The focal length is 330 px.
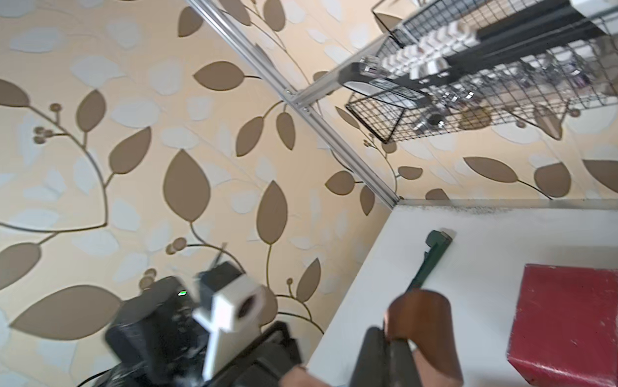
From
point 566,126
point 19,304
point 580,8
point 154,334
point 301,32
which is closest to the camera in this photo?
point 580,8

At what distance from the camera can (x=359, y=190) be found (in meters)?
1.034

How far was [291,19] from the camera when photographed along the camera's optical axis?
680 millimetres

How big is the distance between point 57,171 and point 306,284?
60.0cm

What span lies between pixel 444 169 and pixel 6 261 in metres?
0.890

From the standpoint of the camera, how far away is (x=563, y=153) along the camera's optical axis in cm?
48.0

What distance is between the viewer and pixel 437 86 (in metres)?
0.320

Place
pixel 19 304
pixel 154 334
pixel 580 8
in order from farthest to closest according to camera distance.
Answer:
pixel 19 304
pixel 154 334
pixel 580 8

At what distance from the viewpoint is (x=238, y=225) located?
914 mm

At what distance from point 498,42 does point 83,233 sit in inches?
33.69

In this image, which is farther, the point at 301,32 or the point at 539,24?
the point at 301,32

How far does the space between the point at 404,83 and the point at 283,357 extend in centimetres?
28.6

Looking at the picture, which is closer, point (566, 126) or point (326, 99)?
point (566, 126)

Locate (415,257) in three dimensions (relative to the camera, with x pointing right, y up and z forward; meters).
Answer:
(0.268, -0.148, 0.802)

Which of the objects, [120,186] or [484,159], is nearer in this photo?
[484,159]

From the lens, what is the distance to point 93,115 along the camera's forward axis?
808 millimetres

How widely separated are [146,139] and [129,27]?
23.7cm

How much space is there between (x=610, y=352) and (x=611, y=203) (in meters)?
0.281

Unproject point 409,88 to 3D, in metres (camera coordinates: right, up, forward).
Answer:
(0.117, 0.112, 0.357)

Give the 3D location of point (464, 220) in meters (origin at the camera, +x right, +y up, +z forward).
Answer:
(0.369, -0.061, 0.733)

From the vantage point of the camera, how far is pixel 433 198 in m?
0.882

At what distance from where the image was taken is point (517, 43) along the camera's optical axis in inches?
8.74

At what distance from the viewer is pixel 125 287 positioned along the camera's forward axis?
842mm
